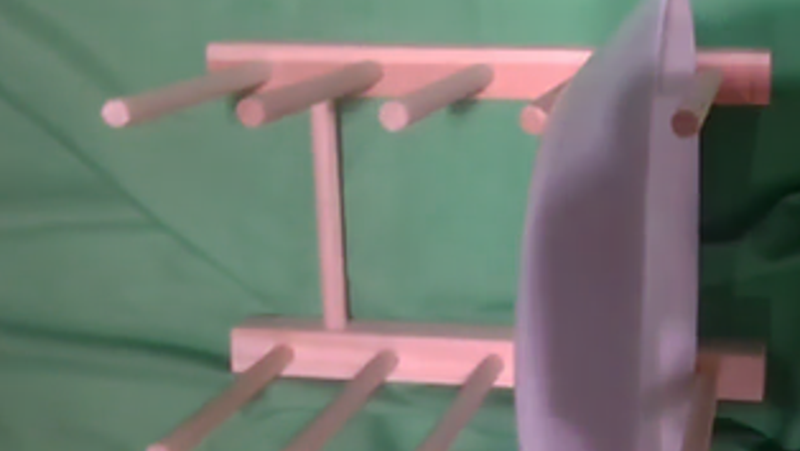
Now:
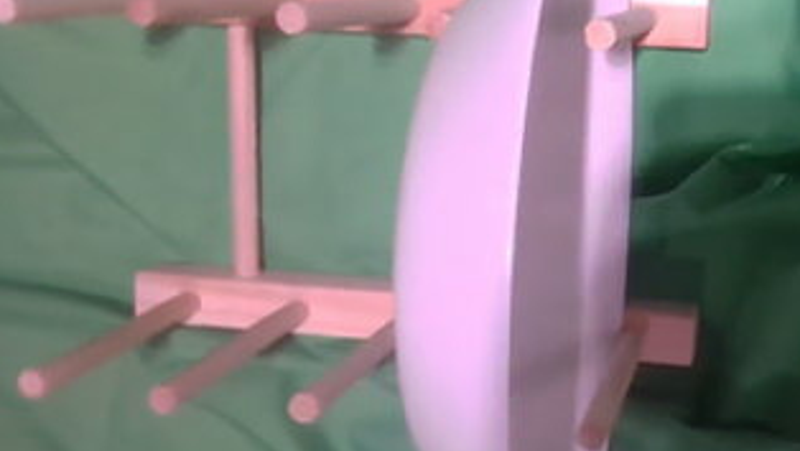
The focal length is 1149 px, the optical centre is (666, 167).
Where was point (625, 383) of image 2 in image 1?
[709, 422]
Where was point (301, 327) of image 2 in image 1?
[392, 375]
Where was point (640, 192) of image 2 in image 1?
[708, 240]
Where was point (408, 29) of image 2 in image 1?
[484, 94]
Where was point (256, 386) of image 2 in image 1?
[351, 431]
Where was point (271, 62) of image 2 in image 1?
[350, 124]
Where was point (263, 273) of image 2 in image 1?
[351, 324]
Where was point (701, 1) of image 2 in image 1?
[764, 59]
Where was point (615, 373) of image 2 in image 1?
[697, 413]
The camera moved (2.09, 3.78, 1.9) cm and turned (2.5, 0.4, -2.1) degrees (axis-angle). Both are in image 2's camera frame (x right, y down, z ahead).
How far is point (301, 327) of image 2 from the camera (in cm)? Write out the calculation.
Same point in image 1: (392, 375)
Lens distortion: small
Without the rotation = (392, 375) rotated by (-2.5, -0.4, 2.1) degrees = (373, 417)
Disparity in y = 417 − 327 = 90 px
Pixels from centre = 417 − 167 = 250 px
Depth = (focal length × move down − pixels from centre × move ahead) ÷ disparity = (1149 × 3.78 − 250 × 1.9) ÷ 90 = (4343.22 − 475) ÷ 90 = 3868.22 ÷ 90 = 43.0 cm
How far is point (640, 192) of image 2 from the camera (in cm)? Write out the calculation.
Same point in image 1: (708, 240)
Lens distortion: small
Without the rotation = (708, 240) rotated by (-2.5, -0.4, 2.1) degrees = (696, 292)
Disparity in y = 292 − 192 = 100 px
Pixels from centre = 292 − 167 = 125 px
Depth = (focal length × move down − pixels from centre × move ahead) ÷ disparity = (1149 × 3.78 − 125 × 1.9) ÷ 100 = (4343.22 − 237.5) ÷ 100 = 4105.72 ÷ 100 = 41.1 cm
